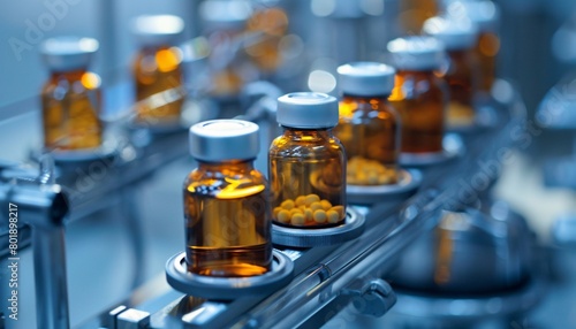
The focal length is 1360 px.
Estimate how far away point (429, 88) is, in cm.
70.9
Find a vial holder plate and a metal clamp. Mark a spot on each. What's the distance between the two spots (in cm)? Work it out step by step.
Vial holder plate: pixel (228, 283), depth ≈ 52.5 cm
Metal clamp: pixel (372, 298), depth ≈ 58.2 cm
Offset across the image ≈ 6.0 cm
Depth offset = 58.2 - 52.5 = 5.7 cm
Distance = √(offset across the image² + depth offset²) = √(6.0² + 5.7²) = 8.3 cm
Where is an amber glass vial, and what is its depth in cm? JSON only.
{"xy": [227, 203], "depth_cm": 52.9}
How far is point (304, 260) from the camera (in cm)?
56.4
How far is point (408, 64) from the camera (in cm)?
70.4
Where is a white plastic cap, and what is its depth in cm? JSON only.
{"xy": [224, 140], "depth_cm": 51.6}
